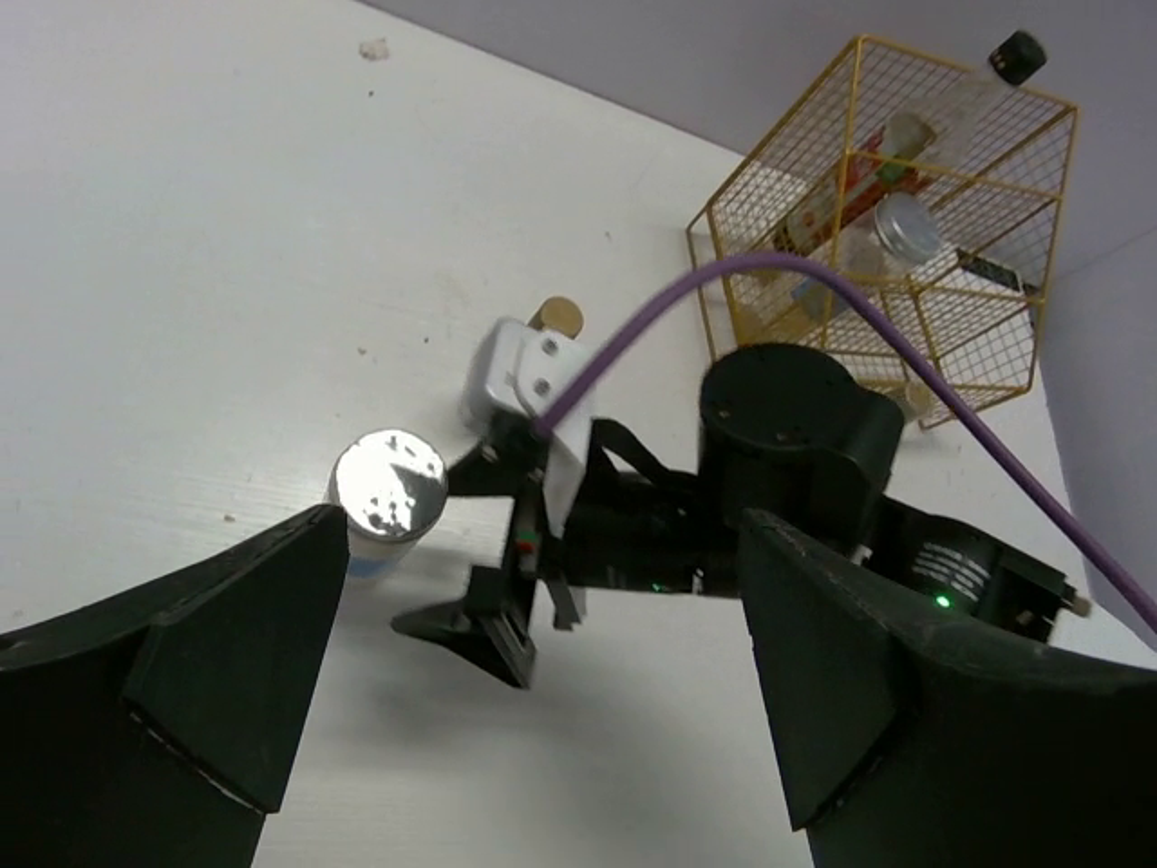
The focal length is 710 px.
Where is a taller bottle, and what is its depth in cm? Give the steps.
Pixel: (930, 131)
Endpoints: (889, 118), (931, 182)
Size in pixels = √((931 - 889)² + (182 - 118)²) = 77 px
Actual size ≈ 6.0 cm
Distance = focal length × actual size / size in pixels = 710 × 6.0 / 77 = 55.3 cm
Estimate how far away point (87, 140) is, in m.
0.504
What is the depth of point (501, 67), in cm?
68.1
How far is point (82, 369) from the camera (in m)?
0.453
